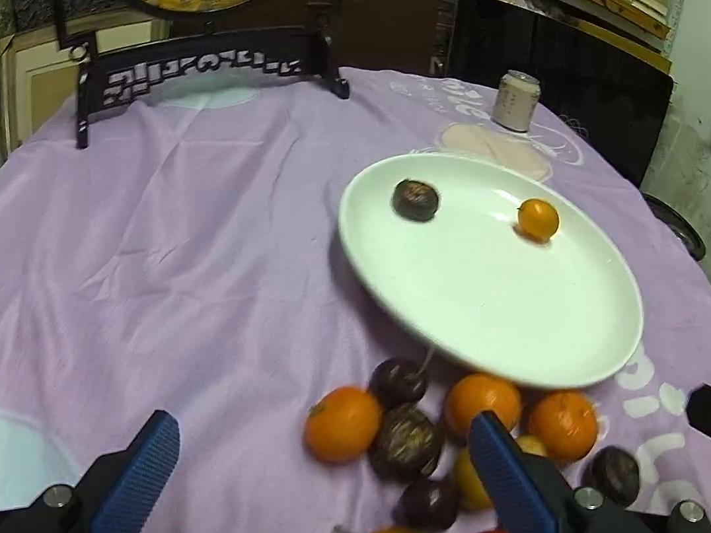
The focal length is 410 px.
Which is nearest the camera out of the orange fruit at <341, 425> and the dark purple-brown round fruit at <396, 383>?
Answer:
It looks like the orange fruit is nearer.
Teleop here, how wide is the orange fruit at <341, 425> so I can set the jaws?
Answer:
It's about 4.0 cm across.
